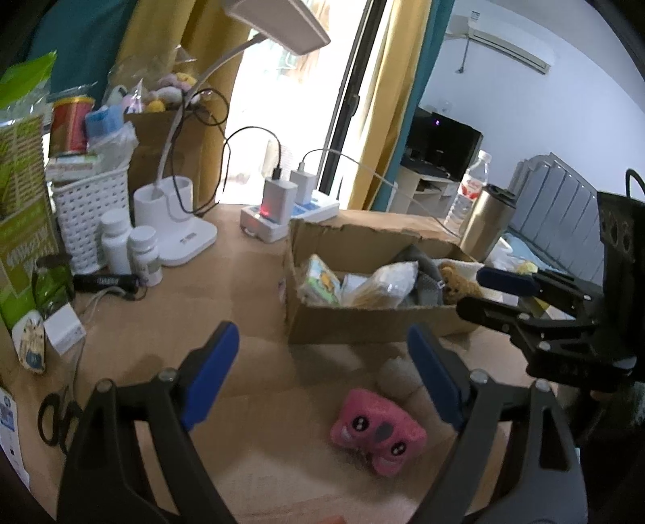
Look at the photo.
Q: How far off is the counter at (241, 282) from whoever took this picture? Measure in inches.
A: About 10.7 inches.
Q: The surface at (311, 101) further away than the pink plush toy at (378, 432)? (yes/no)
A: Yes.
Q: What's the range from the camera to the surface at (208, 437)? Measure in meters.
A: About 0.130 meters.
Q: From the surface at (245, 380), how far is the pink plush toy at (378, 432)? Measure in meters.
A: About 0.113 meters.
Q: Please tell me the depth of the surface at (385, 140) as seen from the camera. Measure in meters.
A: About 0.929 meters.
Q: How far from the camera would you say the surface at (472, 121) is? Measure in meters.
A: About 1.560 meters.
